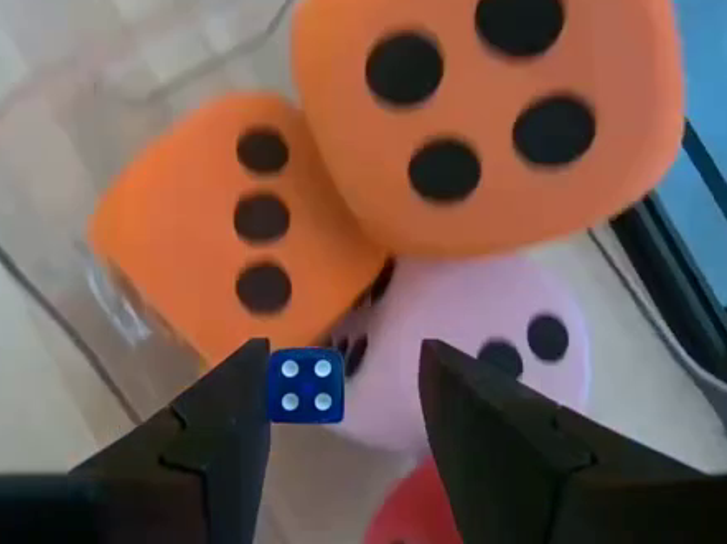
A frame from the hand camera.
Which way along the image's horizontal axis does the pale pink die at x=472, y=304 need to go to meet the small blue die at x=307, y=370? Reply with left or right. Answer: Left.
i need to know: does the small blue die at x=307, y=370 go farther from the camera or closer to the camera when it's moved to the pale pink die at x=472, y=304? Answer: Farther.
